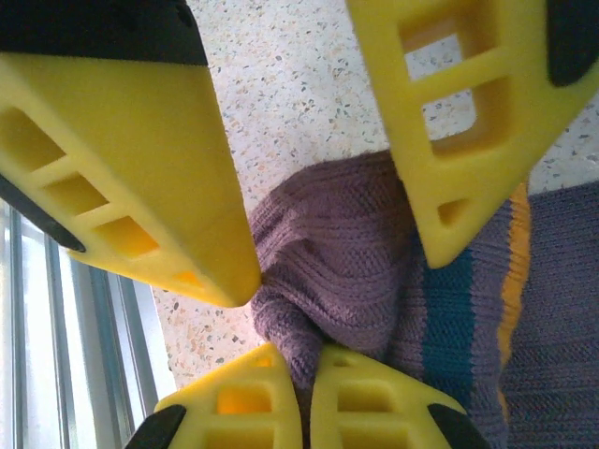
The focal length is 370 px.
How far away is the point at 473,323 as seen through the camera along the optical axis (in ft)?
0.263

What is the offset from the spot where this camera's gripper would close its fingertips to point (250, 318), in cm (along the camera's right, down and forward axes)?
(-2.1, 0.1, 5.3)

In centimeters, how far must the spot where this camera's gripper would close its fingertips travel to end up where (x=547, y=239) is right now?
8.1

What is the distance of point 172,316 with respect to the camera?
0.529ft

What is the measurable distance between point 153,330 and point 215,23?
0.609 ft

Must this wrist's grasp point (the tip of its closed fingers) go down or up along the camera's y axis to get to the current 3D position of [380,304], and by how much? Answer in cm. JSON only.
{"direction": "up", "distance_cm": 1.9}

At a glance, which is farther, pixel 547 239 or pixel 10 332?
pixel 10 332

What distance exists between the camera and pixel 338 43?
0.179m

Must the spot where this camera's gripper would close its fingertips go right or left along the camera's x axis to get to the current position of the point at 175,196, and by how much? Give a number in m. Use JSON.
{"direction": "left", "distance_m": 0.026}

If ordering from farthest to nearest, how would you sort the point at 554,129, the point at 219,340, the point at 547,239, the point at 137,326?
the point at 137,326 > the point at 219,340 > the point at 547,239 > the point at 554,129

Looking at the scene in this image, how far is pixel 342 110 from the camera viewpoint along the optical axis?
164 mm

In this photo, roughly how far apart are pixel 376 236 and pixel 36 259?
0.226 metres

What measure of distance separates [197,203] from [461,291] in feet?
0.200

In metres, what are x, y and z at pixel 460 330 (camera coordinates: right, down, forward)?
(0.035, 0.022, 0.080)

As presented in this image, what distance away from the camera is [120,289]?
205 mm

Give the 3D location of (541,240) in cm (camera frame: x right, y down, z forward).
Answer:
(7.3, 0.4, 11.0)

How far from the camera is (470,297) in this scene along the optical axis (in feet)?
0.267

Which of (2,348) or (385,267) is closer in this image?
(385,267)

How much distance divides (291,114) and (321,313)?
12.0 centimetres

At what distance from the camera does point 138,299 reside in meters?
0.197

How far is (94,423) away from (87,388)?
1.6 cm

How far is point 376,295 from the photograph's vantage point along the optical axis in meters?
0.076

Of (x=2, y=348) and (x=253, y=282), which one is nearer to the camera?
(x=253, y=282)

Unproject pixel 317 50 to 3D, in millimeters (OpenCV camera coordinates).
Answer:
(8, -90, 183)

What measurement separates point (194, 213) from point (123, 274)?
21mm

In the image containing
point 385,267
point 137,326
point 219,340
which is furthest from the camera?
point 137,326

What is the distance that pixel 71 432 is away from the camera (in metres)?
0.162
